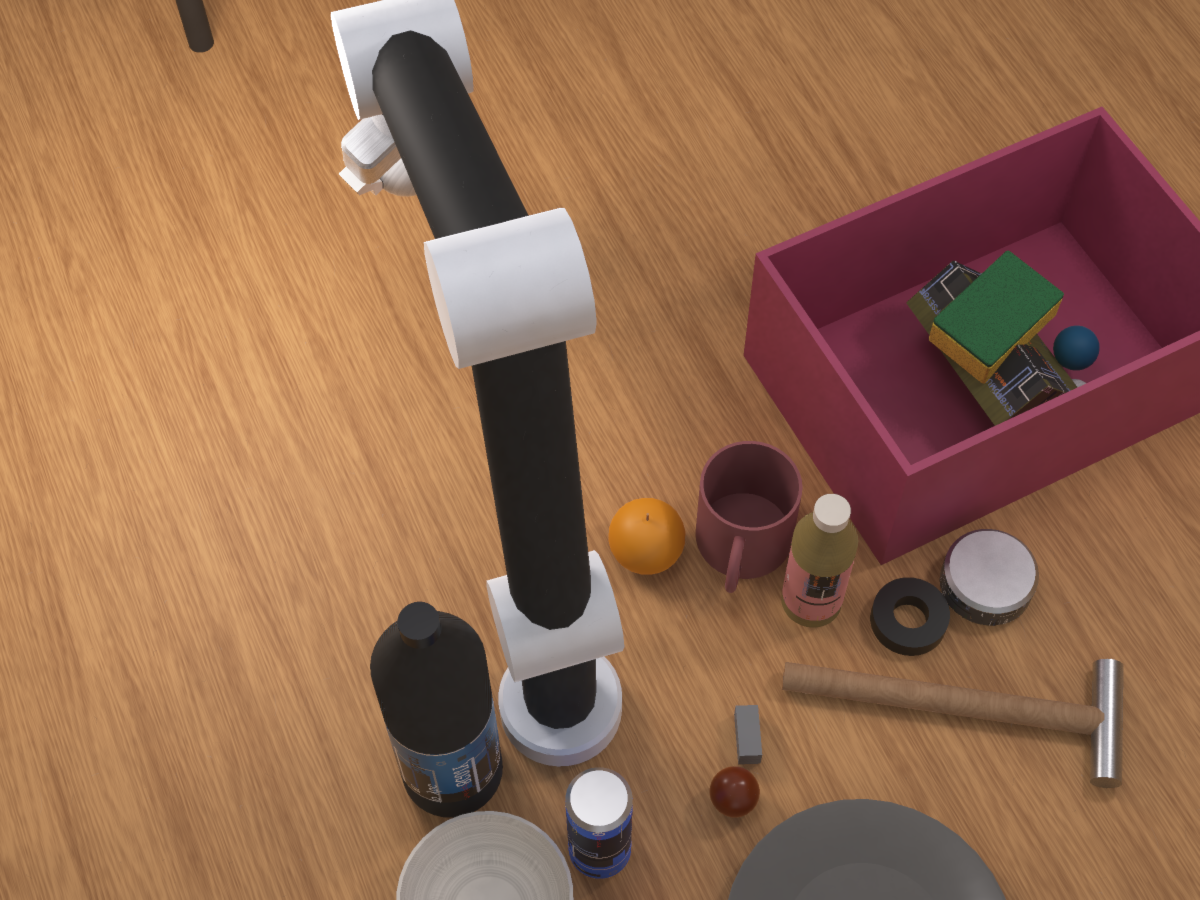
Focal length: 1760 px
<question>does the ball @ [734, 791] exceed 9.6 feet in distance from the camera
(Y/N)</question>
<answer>N.</answer>
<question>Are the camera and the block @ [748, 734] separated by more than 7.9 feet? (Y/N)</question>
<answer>N.</answer>
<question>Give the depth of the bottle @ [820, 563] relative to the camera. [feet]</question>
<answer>4.9 feet.</answer>
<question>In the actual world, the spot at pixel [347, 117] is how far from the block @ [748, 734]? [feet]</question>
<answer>2.7 feet.</answer>
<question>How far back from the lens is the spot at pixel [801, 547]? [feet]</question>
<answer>4.9 feet.</answer>
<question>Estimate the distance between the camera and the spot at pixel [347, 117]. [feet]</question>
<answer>6.2 feet.</answer>
